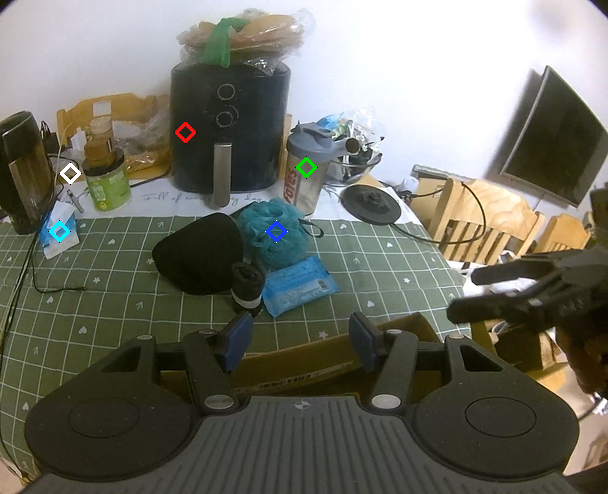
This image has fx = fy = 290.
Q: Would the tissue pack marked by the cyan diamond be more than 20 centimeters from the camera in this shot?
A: Yes.
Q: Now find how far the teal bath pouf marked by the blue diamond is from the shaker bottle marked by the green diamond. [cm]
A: 13.9
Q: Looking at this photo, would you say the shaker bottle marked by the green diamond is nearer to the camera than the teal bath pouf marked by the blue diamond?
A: No.
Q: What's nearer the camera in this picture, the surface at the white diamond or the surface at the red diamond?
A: surface at the red diamond
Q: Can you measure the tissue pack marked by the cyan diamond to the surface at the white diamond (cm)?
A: 27.7
